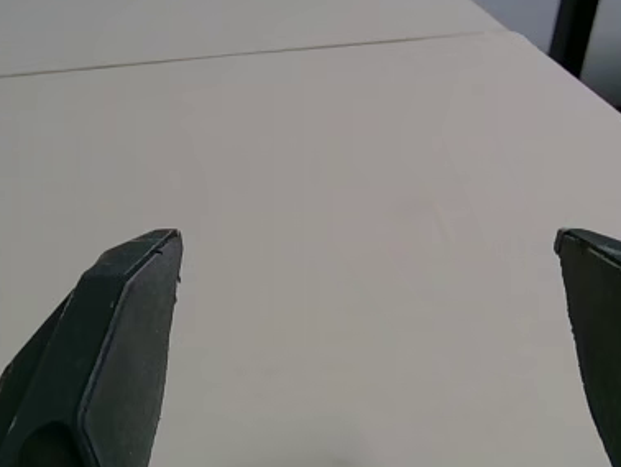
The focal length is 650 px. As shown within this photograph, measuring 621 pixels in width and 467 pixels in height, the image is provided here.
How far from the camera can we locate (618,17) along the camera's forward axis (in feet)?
5.656

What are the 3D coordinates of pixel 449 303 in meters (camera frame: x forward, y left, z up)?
(0.230, -0.049, -0.025)

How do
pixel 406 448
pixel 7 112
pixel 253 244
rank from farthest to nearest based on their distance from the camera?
pixel 7 112
pixel 253 244
pixel 406 448

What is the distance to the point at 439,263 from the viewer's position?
0.246 m

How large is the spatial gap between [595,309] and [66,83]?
349 millimetres

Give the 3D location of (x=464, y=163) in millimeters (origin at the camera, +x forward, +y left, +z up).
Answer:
(302, -72, 33)

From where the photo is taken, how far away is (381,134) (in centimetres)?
32.6

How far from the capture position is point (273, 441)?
18.8cm

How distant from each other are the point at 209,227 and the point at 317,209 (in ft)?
0.151

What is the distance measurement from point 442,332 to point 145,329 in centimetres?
13.8

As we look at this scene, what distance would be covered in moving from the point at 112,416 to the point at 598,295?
3.10 inches

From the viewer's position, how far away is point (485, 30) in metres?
0.433

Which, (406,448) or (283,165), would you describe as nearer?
(406,448)

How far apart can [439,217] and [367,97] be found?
114mm

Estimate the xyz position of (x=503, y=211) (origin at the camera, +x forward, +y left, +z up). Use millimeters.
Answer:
(273, -81, 9)

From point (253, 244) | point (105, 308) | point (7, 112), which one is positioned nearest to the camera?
point (105, 308)

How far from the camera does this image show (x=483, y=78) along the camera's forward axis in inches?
14.76

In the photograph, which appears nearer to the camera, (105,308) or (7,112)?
(105,308)

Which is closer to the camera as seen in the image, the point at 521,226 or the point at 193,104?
the point at 521,226

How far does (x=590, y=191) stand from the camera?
282 millimetres

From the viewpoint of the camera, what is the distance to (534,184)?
287 mm

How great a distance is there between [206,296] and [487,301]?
0.101 m

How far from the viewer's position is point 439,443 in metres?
0.186
